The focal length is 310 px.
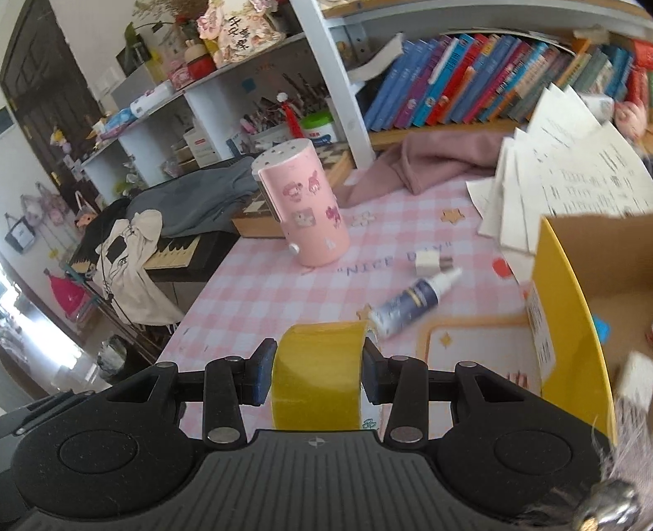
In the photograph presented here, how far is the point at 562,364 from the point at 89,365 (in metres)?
2.597

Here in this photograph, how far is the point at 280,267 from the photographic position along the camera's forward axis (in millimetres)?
466

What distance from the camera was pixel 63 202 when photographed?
1692mm

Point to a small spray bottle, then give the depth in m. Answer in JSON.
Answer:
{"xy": [414, 299], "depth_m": 0.305}

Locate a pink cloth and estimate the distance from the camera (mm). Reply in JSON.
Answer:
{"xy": [441, 160], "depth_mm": 488}

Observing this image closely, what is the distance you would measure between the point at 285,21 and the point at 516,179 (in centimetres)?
51.7

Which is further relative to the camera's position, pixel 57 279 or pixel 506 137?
pixel 57 279

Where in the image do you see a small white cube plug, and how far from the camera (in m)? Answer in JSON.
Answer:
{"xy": [431, 260], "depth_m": 0.341}

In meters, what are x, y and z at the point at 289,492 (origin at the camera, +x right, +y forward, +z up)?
(-0.006, 0.041, -0.037)

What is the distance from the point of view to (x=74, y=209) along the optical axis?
5.652 feet

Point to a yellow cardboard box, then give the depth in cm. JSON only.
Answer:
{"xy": [570, 310], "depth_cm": 16.3}

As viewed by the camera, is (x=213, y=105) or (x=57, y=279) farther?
(x=57, y=279)

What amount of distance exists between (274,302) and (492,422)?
1.233 feet

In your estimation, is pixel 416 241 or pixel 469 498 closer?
pixel 469 498

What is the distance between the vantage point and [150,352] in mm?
1104

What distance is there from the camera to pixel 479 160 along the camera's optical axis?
17.63 inches

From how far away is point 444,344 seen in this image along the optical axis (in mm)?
288

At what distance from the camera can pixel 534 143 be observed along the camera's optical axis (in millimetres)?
401

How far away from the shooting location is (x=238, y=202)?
1.902 feet

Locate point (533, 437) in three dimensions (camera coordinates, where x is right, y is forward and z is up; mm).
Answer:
(45, 48, -36)

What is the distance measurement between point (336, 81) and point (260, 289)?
0.395 meters
